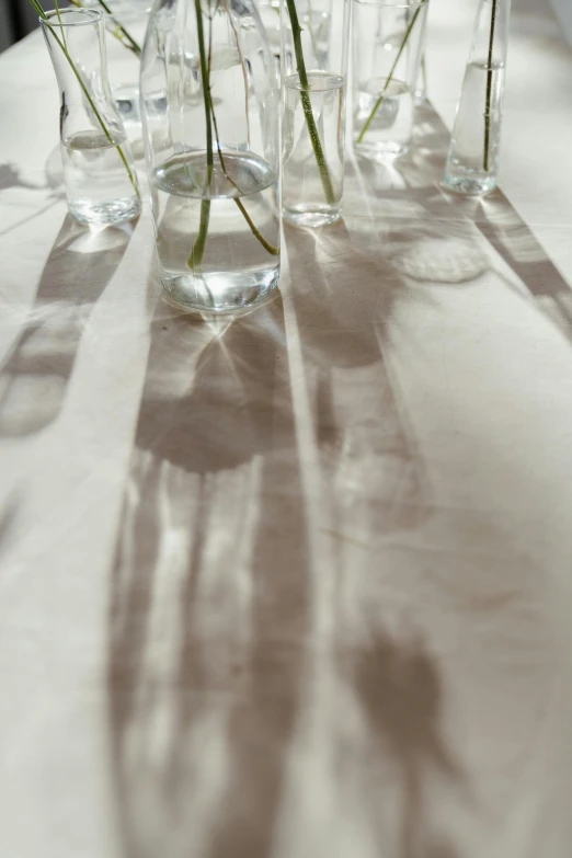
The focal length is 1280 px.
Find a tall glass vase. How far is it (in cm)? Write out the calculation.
Pixel: (89, 121)
Edges: (69, 9), (109, 221)
Apparent size = sqrt((109 - 69)^2 + (221 - 9)^2) = 216 px
Actual size ≈ 15.6 cm
Distance = focal length * actual size / apparent size = 1280 * 15.6 / 216 = 92.4 cm
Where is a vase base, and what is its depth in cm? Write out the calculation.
Pixel: (219, 290)
Edges: (166, 294), (276, 285)
Apparent size = sqrt((276 - 166)^2 + (294 - 285)^2) = 110 px
Actual size ≈ 7.4 cm
Distance = focal length * actual size / apparent size = 1280 * 7.4 / 110 = 86.1 cm
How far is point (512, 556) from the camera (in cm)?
68.0
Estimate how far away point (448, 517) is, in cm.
69.9
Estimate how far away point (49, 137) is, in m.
1.106
